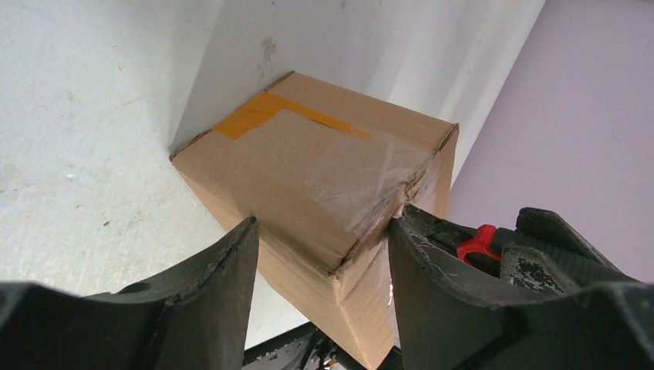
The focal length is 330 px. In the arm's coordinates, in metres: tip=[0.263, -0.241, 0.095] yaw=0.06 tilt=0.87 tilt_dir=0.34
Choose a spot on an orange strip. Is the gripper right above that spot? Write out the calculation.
Orange strip: pixel (257, 111)
Where the gripper would land: (323, 225)
Error right in the image ≈ 0.027 m (measured in the arm's xy plane; from this camera angle, the point appears left of the landing spot)
Error up in the image ≈ 0.021 m
Image right, in the arm's axes = (cos(yaw), sin(yaw)) = (cos(0.06), sin(0.06)) = (0.998, 0.060)
Image up, in the arm's axes = (-sin(yaw), cos(yaw)) = (-0.060, 0.998)
Move = error right × image right + error up × image up = 0.027 × (0.998, 0.060) + 0.021 × (-0.060, 0.998) = (0.026, 0.023) m
Goal = tip + move = (0.263, -0.241) + (0.026, 0.023) = (0.289, -0.218) m
Length of the move = √(0.026² + 0.023²) = 0.035 m
Lined up (within 0.02 m)? 0.035 ≥ 0.02, so no
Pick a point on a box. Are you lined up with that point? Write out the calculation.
Box: pixel (314, 162)
Where the gripper would land: (323, 225)
Error right in the image ≈ 0.015 m (measured in the arm's xy plane; from this camera angle, the point appears left of the landing spot)
Error up in the image ≈ 0.017 m
Image right, in the arm's axes = (cos(yaw), sin(yaw)) = (cos(0.06), sin(0.06)) = (0.998, 0.060)
Image up, in the arm's axes = (-sin(yaw), cos(yaw)) = (-0.060, 0.998)
Move = error right × image right + error up × image up = 0.015 × (0.998, 0.060) + 0.017 × (-0.060, 0.998) = (0.014, 0.018) m
Goal = tip + move = (0.263, -0.241) + (0.014, 0.018) = (0.277, -0.223) m
Length of the move = √(0.014² + 0.018²) = 0.023 m
Lined up (within 0.02 m)? 0.023 ≥ 0.02, so no
